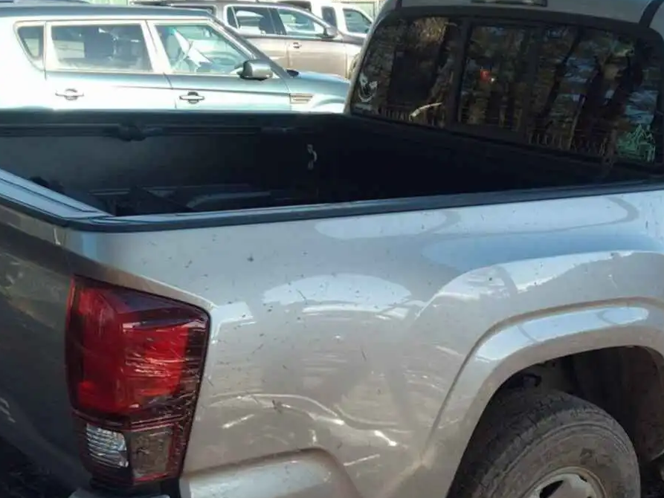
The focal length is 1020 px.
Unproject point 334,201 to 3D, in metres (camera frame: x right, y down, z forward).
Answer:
(0.02, -0.21, 4.56)

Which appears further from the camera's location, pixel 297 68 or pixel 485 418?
pixel 297 68

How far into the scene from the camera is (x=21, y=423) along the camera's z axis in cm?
261

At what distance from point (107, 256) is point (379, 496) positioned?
88 cm

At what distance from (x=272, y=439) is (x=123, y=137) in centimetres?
224

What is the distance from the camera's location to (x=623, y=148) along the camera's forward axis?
343 cm

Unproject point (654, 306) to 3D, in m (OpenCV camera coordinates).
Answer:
(0.98, 0.17, 3.02)

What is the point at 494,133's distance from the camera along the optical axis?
12.8ft

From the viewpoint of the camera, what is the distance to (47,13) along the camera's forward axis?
32.6ft

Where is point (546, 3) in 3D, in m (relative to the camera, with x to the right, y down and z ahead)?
(0.78, -0.88, 3.72)

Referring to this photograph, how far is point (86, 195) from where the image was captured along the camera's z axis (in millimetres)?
4031

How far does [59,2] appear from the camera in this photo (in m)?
10.6

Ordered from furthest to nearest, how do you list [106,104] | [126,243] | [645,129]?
[106,104], [645,129], [126,243]

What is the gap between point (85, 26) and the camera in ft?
33.2

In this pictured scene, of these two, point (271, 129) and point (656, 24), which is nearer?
point (656, 24)

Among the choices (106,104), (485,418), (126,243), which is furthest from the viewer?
(106,104)

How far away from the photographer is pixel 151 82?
1019 cm

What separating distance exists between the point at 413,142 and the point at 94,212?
80.6 inches

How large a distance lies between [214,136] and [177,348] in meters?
2.47

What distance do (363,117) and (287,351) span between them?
2404 millimetres

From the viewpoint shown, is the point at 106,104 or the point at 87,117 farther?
the point at 106,104

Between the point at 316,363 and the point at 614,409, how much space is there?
4.57 feet

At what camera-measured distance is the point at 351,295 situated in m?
2.38
